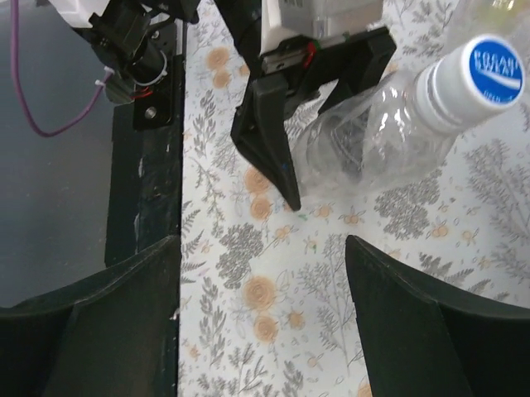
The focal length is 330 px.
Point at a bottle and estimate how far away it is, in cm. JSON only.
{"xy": [389, 136], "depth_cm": 15.0}
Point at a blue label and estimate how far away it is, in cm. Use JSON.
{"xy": [495, 69], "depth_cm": 11.5}
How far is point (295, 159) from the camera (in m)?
0.246
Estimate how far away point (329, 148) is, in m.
0.185
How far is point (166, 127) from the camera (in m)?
0.502
